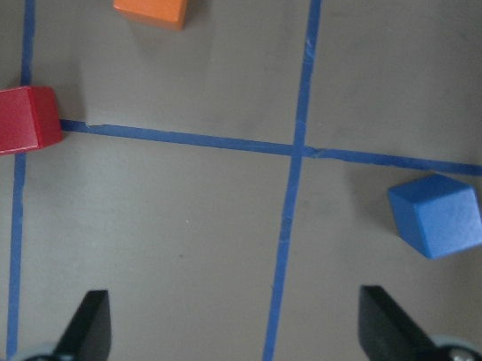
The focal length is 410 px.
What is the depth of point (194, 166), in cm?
37.0
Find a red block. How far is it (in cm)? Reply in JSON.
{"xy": [16, 118], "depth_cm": 31.4}
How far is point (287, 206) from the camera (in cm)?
37.4
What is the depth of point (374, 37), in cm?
35.4
